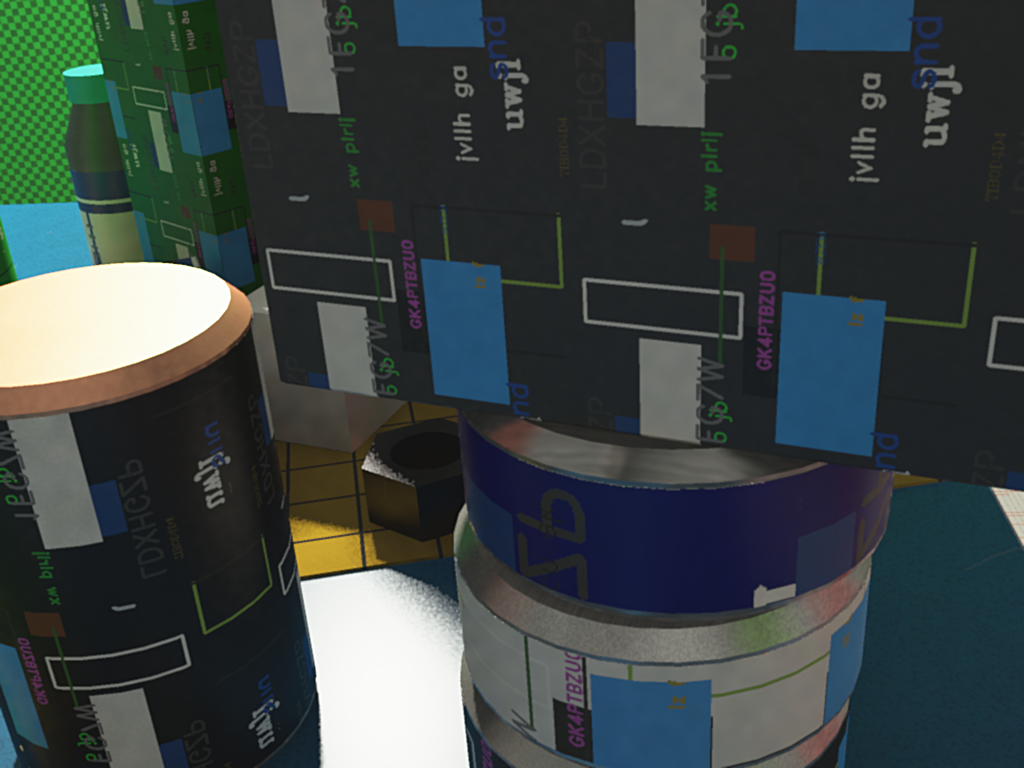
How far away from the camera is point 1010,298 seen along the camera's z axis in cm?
15.2

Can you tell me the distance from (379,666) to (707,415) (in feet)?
0.502

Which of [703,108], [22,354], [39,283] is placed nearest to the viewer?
[703,108]

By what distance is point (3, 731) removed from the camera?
28.4cm

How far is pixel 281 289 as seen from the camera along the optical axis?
0.202 m

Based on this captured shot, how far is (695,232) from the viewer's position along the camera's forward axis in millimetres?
166

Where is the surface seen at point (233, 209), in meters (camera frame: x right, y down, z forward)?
(-0.122, -0.076, 0.487)

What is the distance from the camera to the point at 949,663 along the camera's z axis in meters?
0.284

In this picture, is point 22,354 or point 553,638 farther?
point 22,354

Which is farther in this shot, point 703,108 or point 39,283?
point 39,283

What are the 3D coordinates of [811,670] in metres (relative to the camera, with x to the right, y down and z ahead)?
(0.055, 0.052, 0.203)

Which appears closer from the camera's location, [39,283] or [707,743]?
[707,743]

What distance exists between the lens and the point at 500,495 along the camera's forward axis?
0.200m

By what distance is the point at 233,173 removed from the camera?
0.483 meters

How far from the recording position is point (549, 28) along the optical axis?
161 millimetres

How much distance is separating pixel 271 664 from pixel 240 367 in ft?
0.238

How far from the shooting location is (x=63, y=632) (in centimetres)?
22.8

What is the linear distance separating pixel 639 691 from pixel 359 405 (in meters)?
0.220

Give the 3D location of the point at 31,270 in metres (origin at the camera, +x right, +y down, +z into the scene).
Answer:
(-0.261, -0.062, 0.606)

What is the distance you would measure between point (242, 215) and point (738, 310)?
0.363 metres

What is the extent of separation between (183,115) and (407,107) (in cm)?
32.3

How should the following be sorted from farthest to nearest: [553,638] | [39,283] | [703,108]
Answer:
[39,283]
[553,638]
[703,108]

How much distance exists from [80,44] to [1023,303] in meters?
2.690
